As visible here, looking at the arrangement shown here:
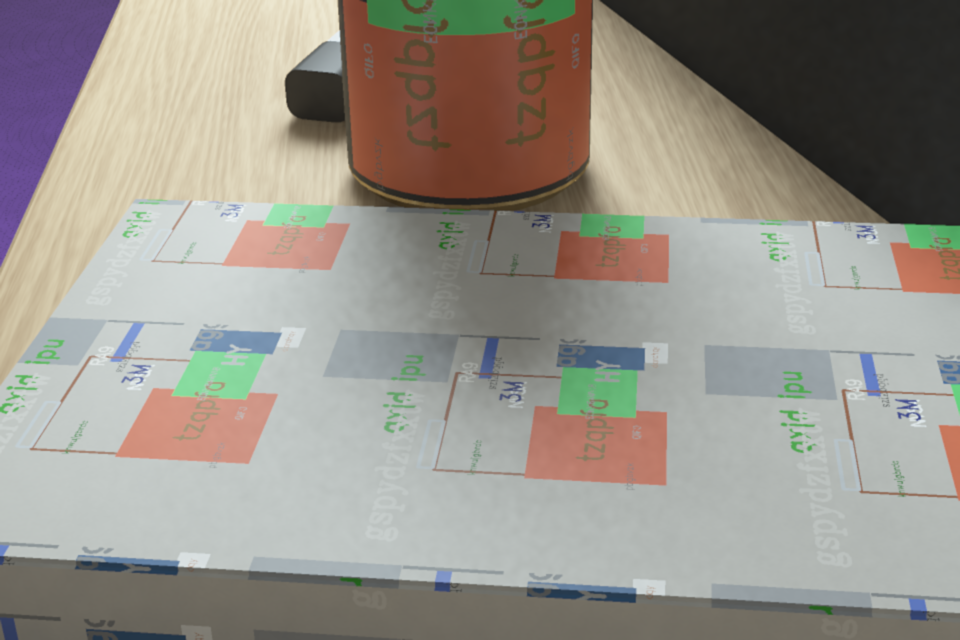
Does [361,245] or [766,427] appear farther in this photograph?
[361,245]

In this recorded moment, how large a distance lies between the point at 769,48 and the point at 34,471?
252mm

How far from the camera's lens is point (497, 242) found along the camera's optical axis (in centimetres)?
33.2

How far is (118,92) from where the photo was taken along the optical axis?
1.548ft

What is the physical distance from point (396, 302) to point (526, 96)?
0.087 meters

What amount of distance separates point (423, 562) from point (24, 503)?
6.9cm

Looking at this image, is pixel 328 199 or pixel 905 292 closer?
pixel 905 292

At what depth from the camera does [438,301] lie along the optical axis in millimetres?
310

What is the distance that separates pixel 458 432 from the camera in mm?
268

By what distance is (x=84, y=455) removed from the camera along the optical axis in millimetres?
264

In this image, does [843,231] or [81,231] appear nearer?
[843,231]

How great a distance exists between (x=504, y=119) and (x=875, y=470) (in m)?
0.153

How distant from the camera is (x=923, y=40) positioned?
1.165ft

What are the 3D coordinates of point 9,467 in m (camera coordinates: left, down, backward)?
(0.081, 0.025, -0.261)

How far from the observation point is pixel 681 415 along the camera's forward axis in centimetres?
27.2

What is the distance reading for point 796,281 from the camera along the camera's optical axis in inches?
12.38

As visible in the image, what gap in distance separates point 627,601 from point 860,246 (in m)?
0.129

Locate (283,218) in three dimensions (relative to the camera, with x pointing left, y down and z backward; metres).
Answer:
(0.045, -0.023, -0.345)

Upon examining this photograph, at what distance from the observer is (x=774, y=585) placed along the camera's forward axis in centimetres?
23.1

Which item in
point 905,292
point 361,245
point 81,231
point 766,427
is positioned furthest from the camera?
point 81,231

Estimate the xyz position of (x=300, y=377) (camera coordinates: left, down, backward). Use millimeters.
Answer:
(34, 11, -285)

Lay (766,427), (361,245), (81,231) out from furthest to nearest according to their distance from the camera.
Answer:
(81,231)
(361,245)
(766,427)

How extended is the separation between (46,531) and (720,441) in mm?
115
